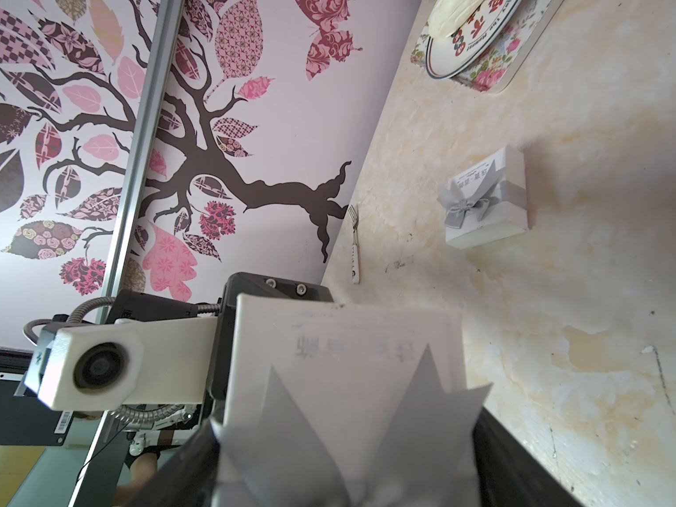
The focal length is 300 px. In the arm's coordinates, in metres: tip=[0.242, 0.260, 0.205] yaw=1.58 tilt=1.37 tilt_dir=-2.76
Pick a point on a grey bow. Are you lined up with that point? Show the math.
Grey bow: pixel (457, 204)
Spot straight below the gripper: (652, 466)
Offset right in the picture ≈ -0.037 m
Offset up in the picture ≈ 0.213 m
Picture right, in the arm's axes = (cos(yaw), sin(yaw)) = (cos(1.58), sin(1.58)) = (-0.009, 1.000)
Picture up, in the arm's axes = (-sin(yaw), cos(yaw)) = (-1.000, -0.009)
Move = offset right · picture right + offset up · picture up = -0.037 · (-0.009, 1.000) + 0.213 · (-1.000, -0.009) = (-0.213, -0.039) m
Target = tip + move = (0.242, 0.260) + (-0.213, -0.039) = (0.029, 0.221) m
Length of the move = √((-0.213)² + (-0.039)²) = 0.217 m
Lined up (within 0.02 m)? 0.217 ≥ 0.02, so no
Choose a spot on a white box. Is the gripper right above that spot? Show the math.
White box: pixel (504, 222)
Spot straight below the gripper: (652, 466)
Offset right in the picture ≈ -0.004 m
Offset up in the picture ≈ 0.164 m
Picture right, in the arm's axes = (cos(yaw), sin(yaw)) = (cos(1.58), sin(1.58)) = (-0.009, 1.000)
Picture up, in the arm's axes = (-sin(yaw), cos(yaw)) = (-1.000, -0.009)
Move = offset right · picture right + offset up · picture up = -0.004 · (-0.009, 1.000) + 0.164 · (-1.000, -0.009) = (-0.164, -0.005) m
Target = tip + move = (0.242, 0.260) + (-0.164, -0.005) = (0.078, 0.255) m
Length of the move = √((-0.164)² + (-0.005)²) = 0.164 m
Lined up (within 0.02 m)? 0.164 ≥ 0.02, so no
